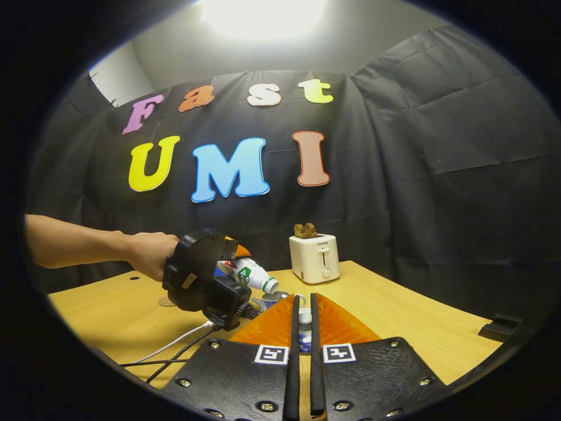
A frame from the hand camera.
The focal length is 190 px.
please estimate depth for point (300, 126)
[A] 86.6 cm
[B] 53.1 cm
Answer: A
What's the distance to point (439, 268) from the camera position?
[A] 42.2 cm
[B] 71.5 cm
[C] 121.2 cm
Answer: A
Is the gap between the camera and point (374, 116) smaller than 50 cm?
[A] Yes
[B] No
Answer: B
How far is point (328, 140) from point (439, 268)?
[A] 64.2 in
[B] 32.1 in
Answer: B
